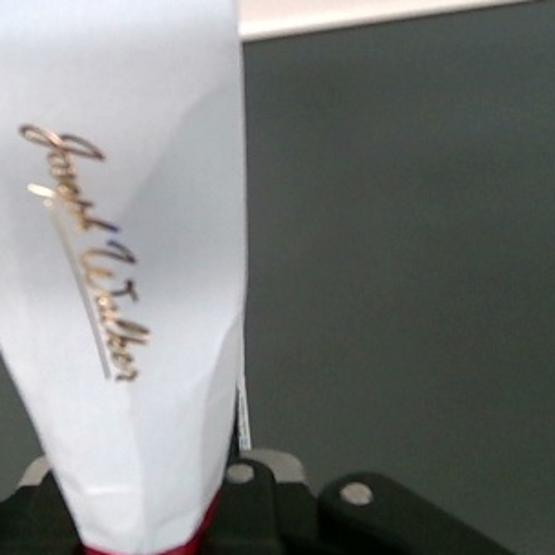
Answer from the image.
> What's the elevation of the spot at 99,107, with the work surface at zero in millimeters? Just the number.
416
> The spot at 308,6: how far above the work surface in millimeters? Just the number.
0
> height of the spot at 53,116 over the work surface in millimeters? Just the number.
416
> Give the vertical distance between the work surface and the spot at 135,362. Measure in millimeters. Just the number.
415
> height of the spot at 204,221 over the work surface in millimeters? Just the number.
410
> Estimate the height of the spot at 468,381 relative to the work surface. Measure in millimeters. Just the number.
0
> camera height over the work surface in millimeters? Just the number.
501
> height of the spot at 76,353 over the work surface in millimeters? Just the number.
415
